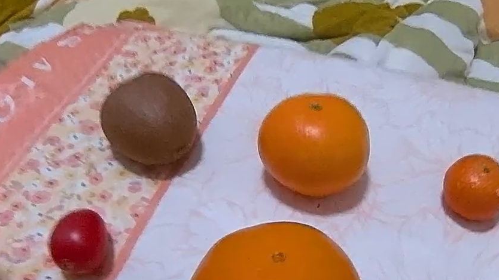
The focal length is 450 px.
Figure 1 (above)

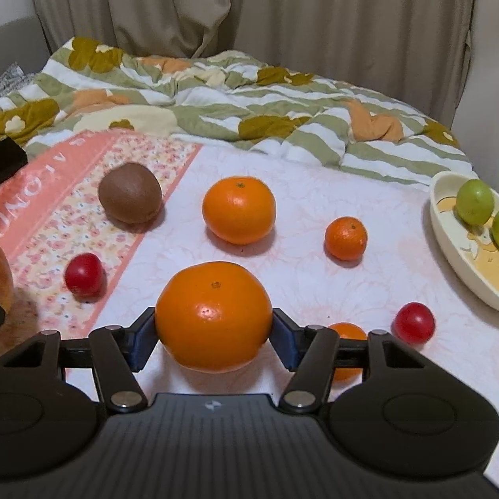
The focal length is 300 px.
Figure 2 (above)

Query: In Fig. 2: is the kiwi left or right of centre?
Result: left
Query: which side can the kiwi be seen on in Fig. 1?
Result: left
